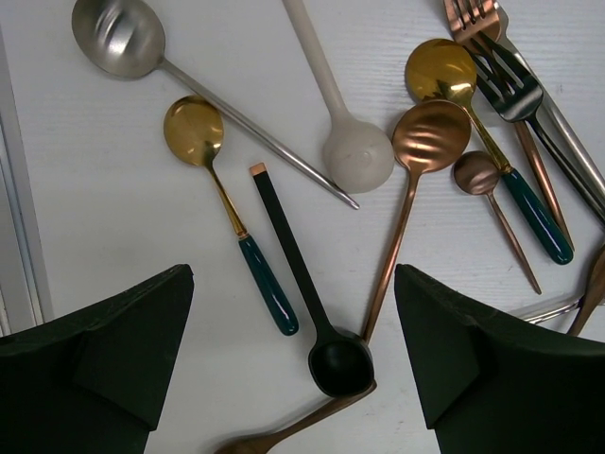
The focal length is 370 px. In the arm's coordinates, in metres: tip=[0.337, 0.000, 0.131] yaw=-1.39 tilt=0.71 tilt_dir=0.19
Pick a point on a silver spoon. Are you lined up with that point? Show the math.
Silver spoon: pixel (118, 33)
Where the gripper would land, going straight down: (298, 224)
Error right in the picture: about -0.105 m
Error up in the picture: about 0.120 m
Picture right, in the arm's axes = (cos(yaw), sin(yaw)) = (cos(-1.39), sin(-1.39)) = (0.180, -0.984)
Picture up, in the arm's axes = (-sin(yaw), cos(yaw)) = (0.984, 0.180)
Move = error right * picture right + error up * picture up = -0.105 * (0.180, -0.984) + 0.120 * (0.984, 0.180) = (0.099, 0.125) m
Goal = tip + move = (0.337, 0.000) + (0.099, 0.125) = (0.436, 0.125) m
Length of the move = sqrt(0.099^2 + 0.125^2) = 0.159 m
Lined up (within 0.02 m)? 0.159 >= 0.02, so no
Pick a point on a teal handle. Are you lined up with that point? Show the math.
Teal handle: pixel (278, 305)
Where the gripper would land, going straight down: (298, 224)
Error right in the picture: about -0.015 m
Error up in the picture: about -0.057 m
Picture right, in the arm's axes = (cos(yaw), sin(yaw)) = (cos(-1.39), sin(-1.39)) = (0.180, -0.984)
Picture up, in the arm's axes = (-sin(yaw), cos(yaw)) = (0.984, 0.180)
Move = error right * picture right + error up * picture up = -0.015 * (0.180, -0.984) + (-0.057) * (0.984, 0.180) = (-0.059, 0.004) m
Goal = tip + move = (0.337, 0.000) + (-0.059, 0.004) = (0.278, 0.004) m
Length of the move = sqrt((-0.059)^2 + 0.004^2) = 0.059 m
Lined up (within 0.02 m)? 0.059 >= 0.02, so no
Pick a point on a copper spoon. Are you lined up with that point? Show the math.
Copper spoon: pixel (475, 170)
Where the gripper would land, going straight down: (298, 224)
Error right in the picture: about 0.122 m
Error up in the picture: about 0.039 m
Picture right, in the arm's axes = (cos(yaw), sin(yaw)) = (cos(-1.39), sin(-1.39)) = (0.180, -0.984)
Picture up, in the arm's axes = (-sin(yaw), cos(yaw)) = (0.984, 0.180)
Move = error right * picture right + error up * picture up = 0.122 * (0.180, -0.984) + 0.039 * (0.984, 0.180) = (0.060, -0.113) m
Goal = tip + move = (0.337, 0.000) + (0.060, -0.113) = (0.397, -0.113) m
Length of the move = sqrt(0.060^2 + (-0.113)^2) = 0.128 m
Lined up (within 0.02 m)? 0.128 >= 0.02, so no
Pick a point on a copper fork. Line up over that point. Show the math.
Copper fork: pixel (469, 16)
Where the gripper would land, going straight down: (298, 224)
Error right in the picture: about 0.108 m
Error up in the picture: about 0.133 m
Picture right, in the arm's axes = (cos(yaw), sin(yaw)) = (cos(-1.39), sin(-1.39)) = (0.180, -0.984)
Picture up, in the arm's axes = (-sin(yaw), cos(yaw)) = (0.984, 0.180)
Move = error right * picture right + error up * picture up = 0.108 * (0.180, -0.984) + 0.133 * (0.984, 0.180) = (0.150, -0.082) m
Goal = tip + move = (0.337, 0.000) + (0.150, -0.082) = (0.487, -0.082) m
Length of the move = sqrt(0.150^2 + (-0.082)^2) = 0.171 m
Lined up before the move (within 0.02 m)? 0.171 >= 0.02, so no
